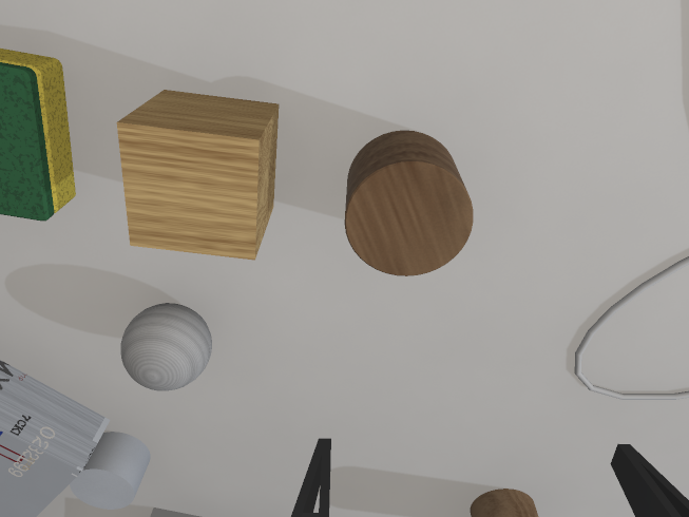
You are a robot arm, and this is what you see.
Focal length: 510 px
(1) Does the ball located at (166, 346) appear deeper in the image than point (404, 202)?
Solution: yep
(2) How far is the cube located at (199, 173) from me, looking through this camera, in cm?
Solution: ~16.6 cm
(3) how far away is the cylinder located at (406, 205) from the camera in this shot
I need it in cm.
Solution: ~17.9 cm
